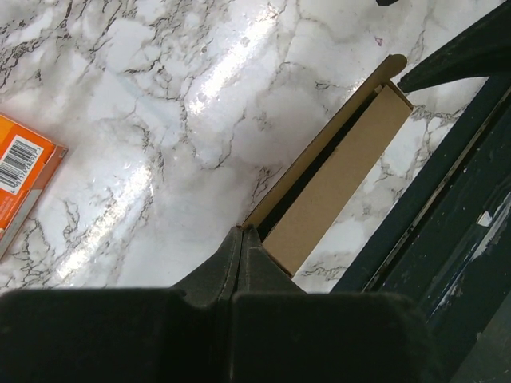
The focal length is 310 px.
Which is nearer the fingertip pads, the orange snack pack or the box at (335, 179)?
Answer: The box
